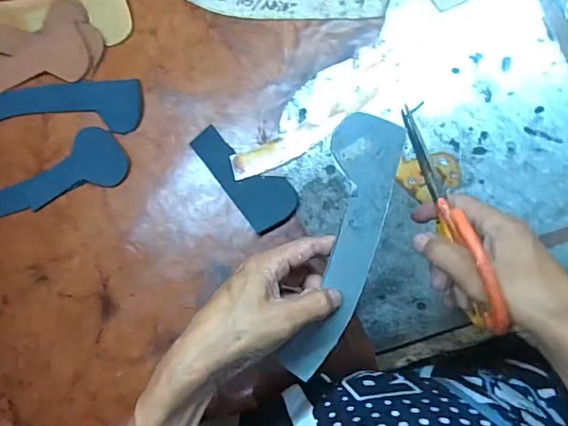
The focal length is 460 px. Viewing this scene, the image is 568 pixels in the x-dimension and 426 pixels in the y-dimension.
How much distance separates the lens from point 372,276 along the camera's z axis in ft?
1.55

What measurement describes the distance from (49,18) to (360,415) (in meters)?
0.52

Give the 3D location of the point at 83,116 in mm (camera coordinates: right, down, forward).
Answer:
(-230, -109, 505)

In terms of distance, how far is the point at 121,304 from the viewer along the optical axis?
486 mm

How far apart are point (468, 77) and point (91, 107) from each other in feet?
1.30

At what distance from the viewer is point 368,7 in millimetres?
496

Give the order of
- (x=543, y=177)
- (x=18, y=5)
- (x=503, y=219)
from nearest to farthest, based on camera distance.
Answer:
(x=503, y=219), (x=543, y=177), (x=18, y=5)

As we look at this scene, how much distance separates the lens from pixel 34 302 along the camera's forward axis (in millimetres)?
491

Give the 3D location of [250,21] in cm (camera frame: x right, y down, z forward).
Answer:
(-3.9, -20.3, 50.2)

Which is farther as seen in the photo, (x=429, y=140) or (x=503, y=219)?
(x=429, y=140)

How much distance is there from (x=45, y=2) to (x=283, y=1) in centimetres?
27.5

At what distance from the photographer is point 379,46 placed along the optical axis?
0.49 metres

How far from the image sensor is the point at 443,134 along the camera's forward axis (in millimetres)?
480

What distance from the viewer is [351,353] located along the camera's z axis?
45.8 cm

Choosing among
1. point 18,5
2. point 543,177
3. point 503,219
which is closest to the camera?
point 503,219

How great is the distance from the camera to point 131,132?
0.50 meters

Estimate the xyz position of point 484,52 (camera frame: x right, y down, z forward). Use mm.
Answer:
(188, -153, 480)

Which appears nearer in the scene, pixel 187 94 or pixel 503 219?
pixel 503 219

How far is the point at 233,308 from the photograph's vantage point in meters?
0.31

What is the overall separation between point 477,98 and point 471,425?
0.30 meters

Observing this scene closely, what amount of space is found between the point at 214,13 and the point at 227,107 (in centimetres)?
10.5

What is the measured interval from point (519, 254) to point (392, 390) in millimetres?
142
